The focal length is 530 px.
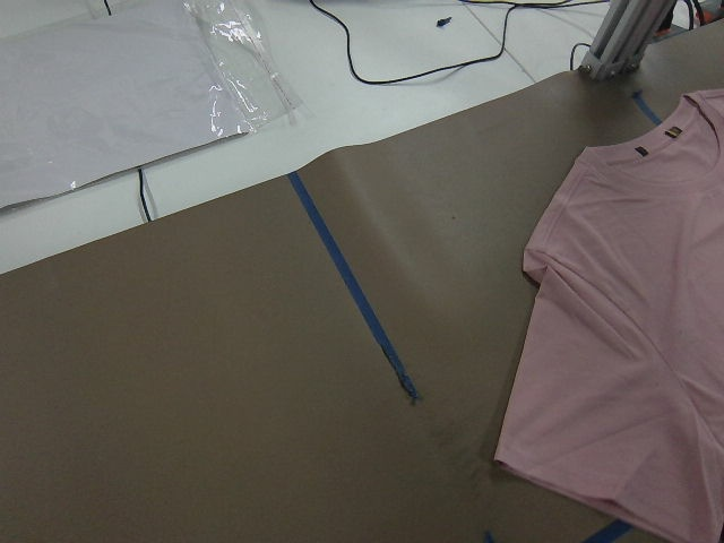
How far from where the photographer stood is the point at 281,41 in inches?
30.20

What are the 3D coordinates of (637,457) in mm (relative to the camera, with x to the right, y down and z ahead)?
(213, 142, 407)

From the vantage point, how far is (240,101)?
2.310 ft

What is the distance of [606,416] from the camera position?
42.2 cm

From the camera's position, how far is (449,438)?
0.408m

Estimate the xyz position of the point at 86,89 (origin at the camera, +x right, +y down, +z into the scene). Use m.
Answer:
(-0.366, -0.245, 0.696)

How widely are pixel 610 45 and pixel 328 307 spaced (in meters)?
0.422

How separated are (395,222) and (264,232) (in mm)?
124

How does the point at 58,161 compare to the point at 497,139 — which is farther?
the point at 58,161

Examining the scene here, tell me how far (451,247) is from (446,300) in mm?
56

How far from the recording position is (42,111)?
2.224 ft

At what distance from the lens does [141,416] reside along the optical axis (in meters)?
0.405

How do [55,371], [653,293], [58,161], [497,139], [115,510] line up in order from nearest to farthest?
[115,510], [55,371], [653,293], [497,139], [58,161]

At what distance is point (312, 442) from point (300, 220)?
0.205 m

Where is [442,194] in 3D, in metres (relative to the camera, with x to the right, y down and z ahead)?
(0.079, -0.080, 0.520)

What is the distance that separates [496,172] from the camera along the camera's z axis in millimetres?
537

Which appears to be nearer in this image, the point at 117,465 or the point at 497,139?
the point at 117,465

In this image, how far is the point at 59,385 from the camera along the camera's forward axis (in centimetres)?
41.4

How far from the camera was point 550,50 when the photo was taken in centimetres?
78.7

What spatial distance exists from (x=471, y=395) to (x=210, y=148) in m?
0.447

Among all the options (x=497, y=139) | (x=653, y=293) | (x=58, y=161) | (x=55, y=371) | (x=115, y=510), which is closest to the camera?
(x=115, y=510)

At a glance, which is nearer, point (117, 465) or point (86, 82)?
point (117, 465)

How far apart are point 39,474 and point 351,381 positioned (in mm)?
239
